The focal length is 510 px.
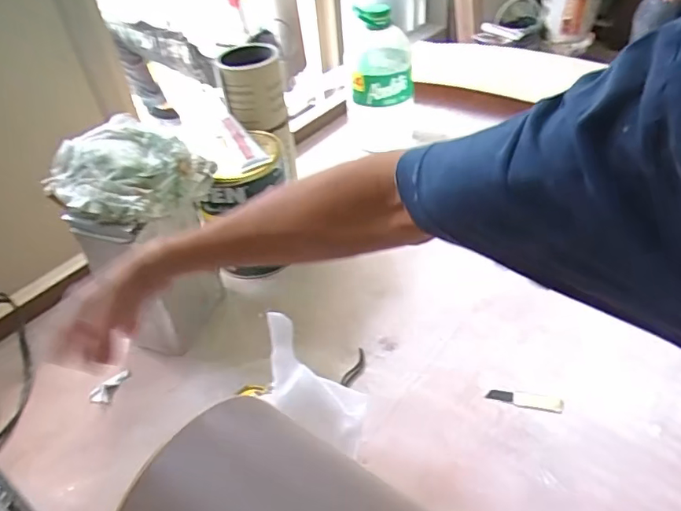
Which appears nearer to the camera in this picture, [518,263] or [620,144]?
[620,144]

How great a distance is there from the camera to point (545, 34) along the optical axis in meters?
1.85

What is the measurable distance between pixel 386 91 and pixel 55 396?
2.635 feet

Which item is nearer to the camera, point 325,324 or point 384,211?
point 384,211

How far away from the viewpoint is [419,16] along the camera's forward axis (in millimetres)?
2235

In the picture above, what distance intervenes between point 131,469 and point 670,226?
68.4cm

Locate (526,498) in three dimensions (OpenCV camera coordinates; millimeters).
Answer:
(223, 291, 614)

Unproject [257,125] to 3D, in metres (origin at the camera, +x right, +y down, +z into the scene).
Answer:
(-0.144, -0.227, 0.893)

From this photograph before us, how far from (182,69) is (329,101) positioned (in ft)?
2.41

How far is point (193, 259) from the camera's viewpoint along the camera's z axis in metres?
0.45

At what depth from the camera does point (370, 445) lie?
67.6cm

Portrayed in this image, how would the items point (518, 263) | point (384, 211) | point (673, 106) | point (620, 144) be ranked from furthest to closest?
point (384, 211), point (518, 263), point (620, 144), point (673, 106)

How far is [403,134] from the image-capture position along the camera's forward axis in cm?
120.2

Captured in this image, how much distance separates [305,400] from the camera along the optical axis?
615 mm

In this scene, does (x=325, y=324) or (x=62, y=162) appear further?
(x=325, y=324)

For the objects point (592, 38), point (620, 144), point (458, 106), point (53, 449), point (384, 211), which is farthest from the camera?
point (592, 38)

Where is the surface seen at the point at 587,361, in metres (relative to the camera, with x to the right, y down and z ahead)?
(0.353, 0.151, 0.734)

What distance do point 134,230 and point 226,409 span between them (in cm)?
26.8

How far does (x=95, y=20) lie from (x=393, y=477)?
3.740 feet

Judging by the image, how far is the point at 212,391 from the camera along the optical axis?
0.76 m

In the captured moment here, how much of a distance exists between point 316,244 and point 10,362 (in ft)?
2.08

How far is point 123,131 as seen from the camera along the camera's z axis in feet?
2.28

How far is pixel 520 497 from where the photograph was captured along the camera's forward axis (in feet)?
2.02
